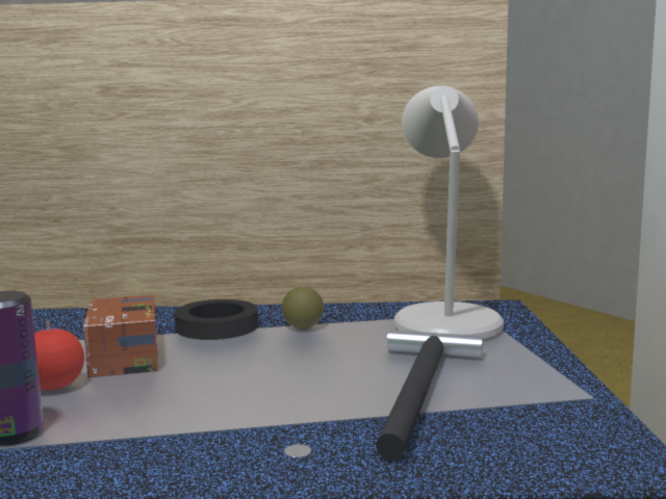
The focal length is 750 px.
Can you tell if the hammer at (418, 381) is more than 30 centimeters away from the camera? yes
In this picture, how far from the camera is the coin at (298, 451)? approximately 65.4 centimeters
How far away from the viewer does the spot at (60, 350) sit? approximately 78.0 centimeters
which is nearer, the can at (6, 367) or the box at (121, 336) the can
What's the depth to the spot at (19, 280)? approximately 129.8 centimeters
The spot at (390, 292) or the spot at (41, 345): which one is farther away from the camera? the spot at (390, 292)
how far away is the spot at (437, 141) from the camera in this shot approximately 111.1 centimeters
